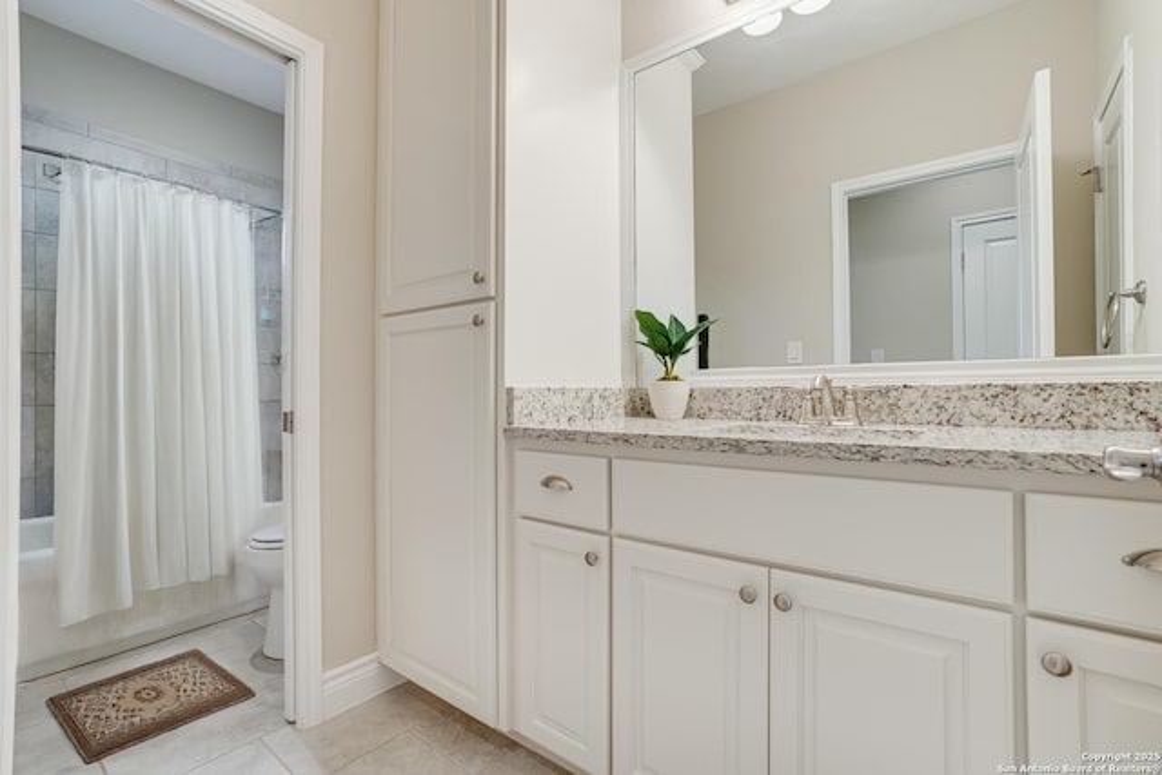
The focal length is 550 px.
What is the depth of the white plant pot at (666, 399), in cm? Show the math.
Edge pixels: (647, 390), (691, 390)
Real size ≈ 13.0 cm
Size in pixels = 691 - 647 = 44 px
Depth = focal length · real size / size in pixels = 550 · 13.0 / 44 = 162.5 cm
